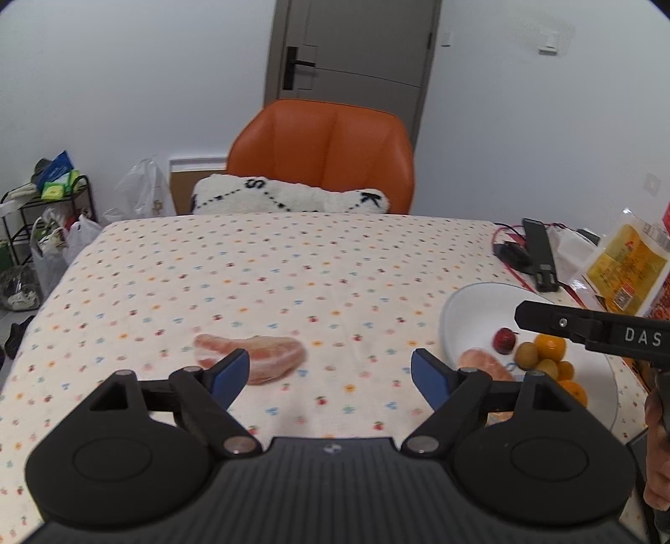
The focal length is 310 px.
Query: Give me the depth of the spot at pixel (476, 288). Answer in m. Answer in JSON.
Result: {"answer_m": 0.295}
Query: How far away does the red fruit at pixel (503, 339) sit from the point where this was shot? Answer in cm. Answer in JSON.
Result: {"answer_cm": 26.2}
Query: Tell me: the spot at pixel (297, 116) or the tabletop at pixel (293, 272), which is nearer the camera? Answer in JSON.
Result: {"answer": "tabletop at pixel (293, 272)"}
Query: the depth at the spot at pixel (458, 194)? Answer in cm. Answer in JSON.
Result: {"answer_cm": 135.4}
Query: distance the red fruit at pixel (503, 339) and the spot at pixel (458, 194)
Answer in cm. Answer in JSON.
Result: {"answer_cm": 126.1}
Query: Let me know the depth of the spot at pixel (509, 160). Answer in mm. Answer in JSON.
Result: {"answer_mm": 1019}
